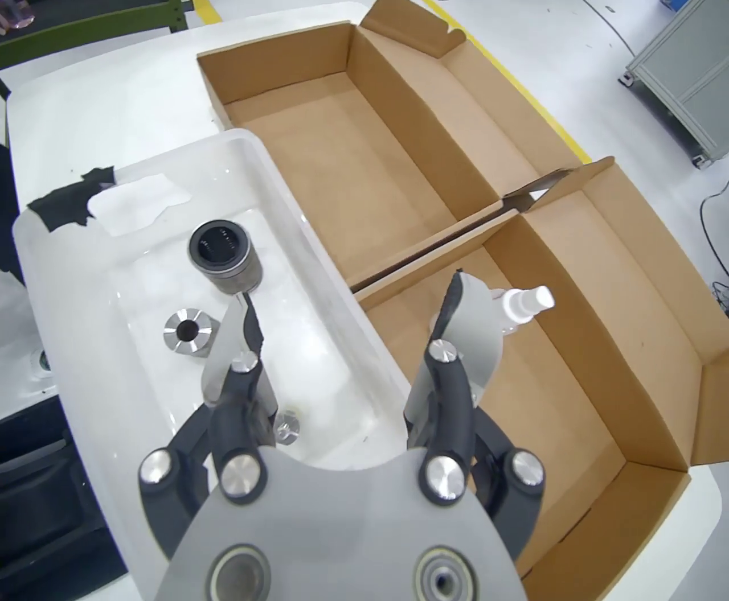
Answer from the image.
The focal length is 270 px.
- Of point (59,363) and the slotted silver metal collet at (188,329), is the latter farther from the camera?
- yes
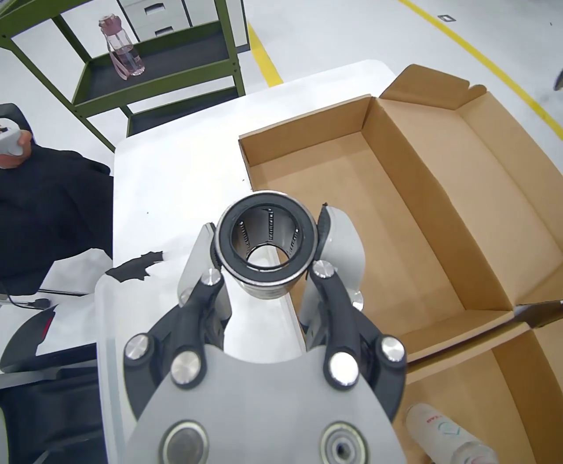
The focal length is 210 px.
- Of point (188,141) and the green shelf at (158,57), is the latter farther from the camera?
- yes
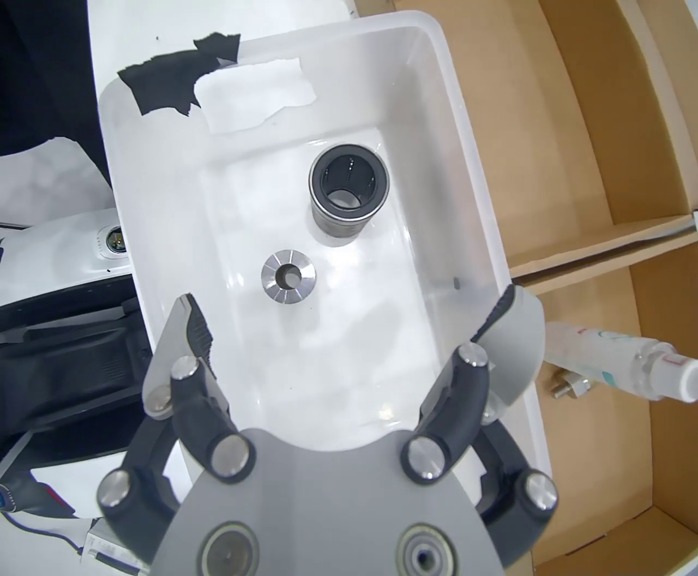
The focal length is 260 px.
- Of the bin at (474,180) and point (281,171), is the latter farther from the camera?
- yes
